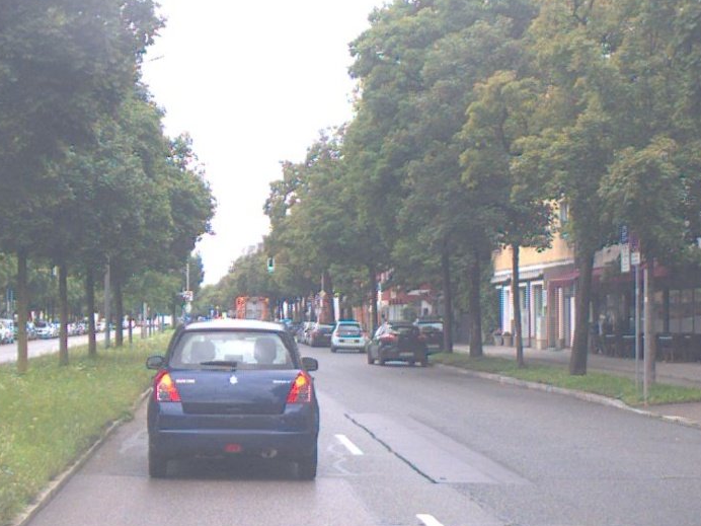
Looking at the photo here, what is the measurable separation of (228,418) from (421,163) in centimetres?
3233

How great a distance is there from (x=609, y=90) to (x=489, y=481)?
18180mm

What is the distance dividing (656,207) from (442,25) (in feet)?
74.6

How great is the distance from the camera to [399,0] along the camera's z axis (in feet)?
187

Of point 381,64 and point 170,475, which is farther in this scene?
point 381,64

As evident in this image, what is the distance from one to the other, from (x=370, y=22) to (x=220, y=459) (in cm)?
4309

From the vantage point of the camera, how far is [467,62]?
156ft

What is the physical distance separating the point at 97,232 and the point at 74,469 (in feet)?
67.1

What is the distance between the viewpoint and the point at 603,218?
109ft

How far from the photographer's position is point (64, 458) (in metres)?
15.4

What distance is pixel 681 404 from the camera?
1193 inches

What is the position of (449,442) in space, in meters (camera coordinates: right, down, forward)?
(1.25, 2.16, 20.68)

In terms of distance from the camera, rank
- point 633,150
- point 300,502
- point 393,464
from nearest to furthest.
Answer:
point 300,502
point 393,464
point 633,150

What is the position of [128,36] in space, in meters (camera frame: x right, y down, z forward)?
(-2.73, -2.64, 19.97)

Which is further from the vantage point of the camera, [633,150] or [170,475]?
[633,150]

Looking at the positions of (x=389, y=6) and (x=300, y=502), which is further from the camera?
(x=389, y=6)

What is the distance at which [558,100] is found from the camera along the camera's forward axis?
129 ft

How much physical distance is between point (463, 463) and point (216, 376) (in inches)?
153

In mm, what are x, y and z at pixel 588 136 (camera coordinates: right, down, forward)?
(4637, -2356, 32371)

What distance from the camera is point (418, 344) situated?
191 ft

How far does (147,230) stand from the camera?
135ft

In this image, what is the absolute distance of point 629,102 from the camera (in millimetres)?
34089

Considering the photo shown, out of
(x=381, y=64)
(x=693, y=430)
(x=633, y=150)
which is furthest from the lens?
(x=381, y=64)
